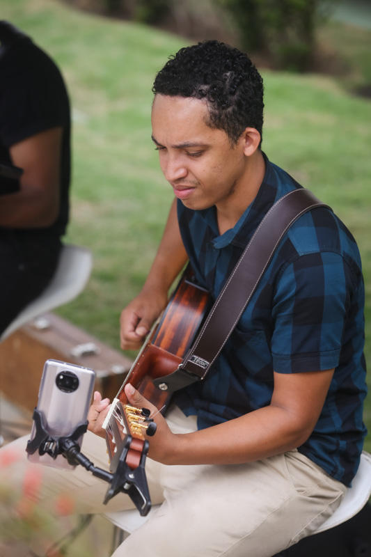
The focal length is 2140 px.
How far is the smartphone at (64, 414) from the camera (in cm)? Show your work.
Edges: (72, 364), (50, 467)
Real size across the view ≈ 15.7 cm
Size in the image = √((72 − 50)² + (467 − 364)²) = 105 px
Distance from the camera = focal length × real size / size in the image = 2140 × 15.7 / 105 = 320.0 cm
